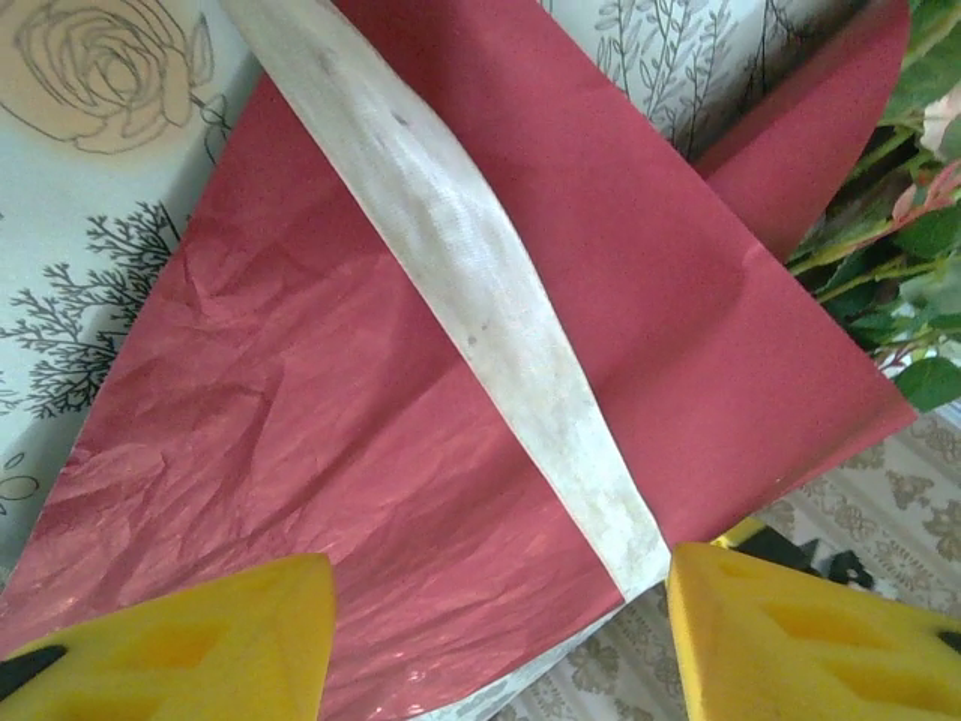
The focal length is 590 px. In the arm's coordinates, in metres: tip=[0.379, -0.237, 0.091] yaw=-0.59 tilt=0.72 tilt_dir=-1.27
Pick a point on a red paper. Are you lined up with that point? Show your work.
Red paper: pixel (289, 406)
Spot straight below the gripper: (323, 330)
Offset right in the picture ≈ -0.014 m
Offset up in the picture ≈ -0.017 m
Picture right, in the arm's axes = (cos(yaw), sin(yaw)) = (cos(-0.59), sin(-0.59)) = (0.831, -0.556)
Picture up, in the arm's axes = (-sin(yaw), cos(yaw)) = (0.556, 0.831)
Move = offset right × picture right + offset up × picture up = -0.014 × (0.831, -0.556) + (-0.017) × (0.556, 0.831) = (-0.021, -0.006) m
Target = tip + move = (0.379, -0.237) + (-0.021, -0.006) = (0.358, -0.243) m
Length of the move = √((-0.021)² + (-0.006)²) = 0.022 m
Lined up (within 0.02 m)? 0.022 ≥ 0.02, so no
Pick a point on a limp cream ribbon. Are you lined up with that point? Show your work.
Limp cream ribbon: pixel (425, 196)
Spot straight below the gripper: (323, 330)
Offset right in the picture ≈ 0.026 m
Offset up in the picture ≈ 0.026 m
Picture right, in the arm's axes = (cos(yaw), sin(yaw)) = (cos(-0.59), sin(-0.59)) = (0.831, -0.556)
Picture up, in the arm's axes = (-sin(yaw), cos(yaw)) = (0.556, 0.831)
Move = offset right × picture right + offset up × picture up = 0.026 × (0.831, -0.556) + 0.026 × (0.556, 0.831) = (0.036, 0.007) m
Target = tip + move = (0.379, -0.237) + (0.036, 0.007) = (0.415, -0.230) m
Length of the move = √(0.036² + 0.007²) = 0.037 m
Lined up (within 0.02 m)? 0.037 ≥ 0.02, so no
